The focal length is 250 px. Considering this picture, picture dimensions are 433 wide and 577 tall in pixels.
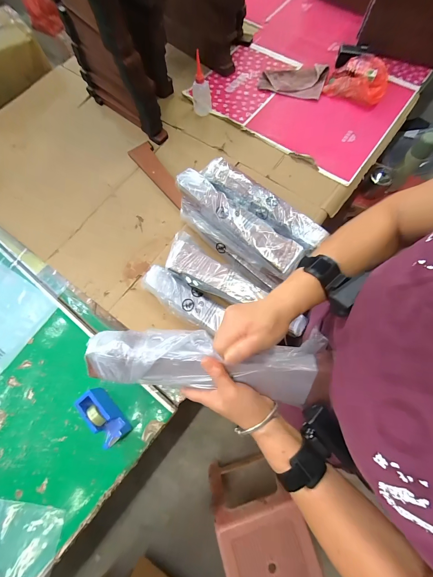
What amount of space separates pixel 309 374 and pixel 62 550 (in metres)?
0.682

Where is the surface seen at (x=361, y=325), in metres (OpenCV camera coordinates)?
(0.159, 0.041, 0.272)

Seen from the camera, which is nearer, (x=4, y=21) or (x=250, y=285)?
(x=250, y=285)

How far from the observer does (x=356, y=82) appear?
2.864 feet

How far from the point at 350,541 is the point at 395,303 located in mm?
250

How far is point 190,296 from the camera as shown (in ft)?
2.131

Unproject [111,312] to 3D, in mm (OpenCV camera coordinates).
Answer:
(-290, 67, 682)

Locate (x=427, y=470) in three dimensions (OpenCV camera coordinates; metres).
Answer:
(0.151, 0.131, 0.178)

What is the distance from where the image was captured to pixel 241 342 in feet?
0.981

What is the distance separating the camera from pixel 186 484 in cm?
111.3

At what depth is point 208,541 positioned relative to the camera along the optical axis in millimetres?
1031

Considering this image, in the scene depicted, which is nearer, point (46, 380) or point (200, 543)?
point (46, 380)

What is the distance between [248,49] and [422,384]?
1.264 m

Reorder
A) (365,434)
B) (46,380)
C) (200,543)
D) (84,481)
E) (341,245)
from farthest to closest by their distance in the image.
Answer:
1. (200,543)
2. (46,380)
3. (84,481)
4. (341,245)
5. (365,434)

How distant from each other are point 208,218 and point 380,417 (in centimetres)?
54.3

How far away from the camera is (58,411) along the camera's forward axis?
2.046ft

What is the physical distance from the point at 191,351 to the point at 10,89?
1287 mm

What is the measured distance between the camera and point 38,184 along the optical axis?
848mm

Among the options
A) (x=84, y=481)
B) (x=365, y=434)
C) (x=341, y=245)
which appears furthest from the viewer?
(x=84, y=481)

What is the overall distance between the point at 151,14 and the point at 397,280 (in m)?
0.898

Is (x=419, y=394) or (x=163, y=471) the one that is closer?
(x=419, y=394)

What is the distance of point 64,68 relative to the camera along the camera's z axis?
951 mm

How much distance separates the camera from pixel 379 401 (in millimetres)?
222
